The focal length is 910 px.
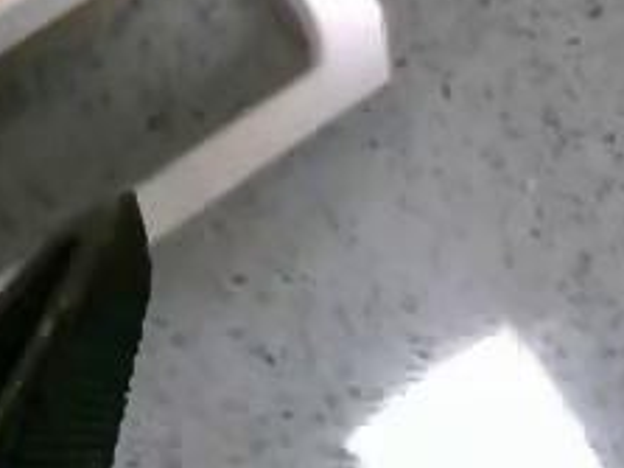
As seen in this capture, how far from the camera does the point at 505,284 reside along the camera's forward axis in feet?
0.824

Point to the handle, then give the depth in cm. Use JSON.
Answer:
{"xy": [12, 175], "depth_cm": 23.4}

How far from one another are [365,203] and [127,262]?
13.4 centimetres

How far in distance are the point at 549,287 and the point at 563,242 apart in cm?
1.3

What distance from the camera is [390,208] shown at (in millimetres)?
246

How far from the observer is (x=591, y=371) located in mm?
256

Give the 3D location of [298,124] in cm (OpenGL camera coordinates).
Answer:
(-0.2, 2.4, -20.0)

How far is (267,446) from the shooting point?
24.5 centimetres

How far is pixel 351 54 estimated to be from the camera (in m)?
0.200

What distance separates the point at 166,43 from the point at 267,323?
0.252ft

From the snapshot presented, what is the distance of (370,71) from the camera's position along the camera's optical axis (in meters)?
0.201

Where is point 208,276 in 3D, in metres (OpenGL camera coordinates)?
(-0.026, -0.011, -0.241)

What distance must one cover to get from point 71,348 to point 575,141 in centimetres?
18.7

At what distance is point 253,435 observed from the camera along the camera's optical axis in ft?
0.802

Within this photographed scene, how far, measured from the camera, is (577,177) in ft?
0.828
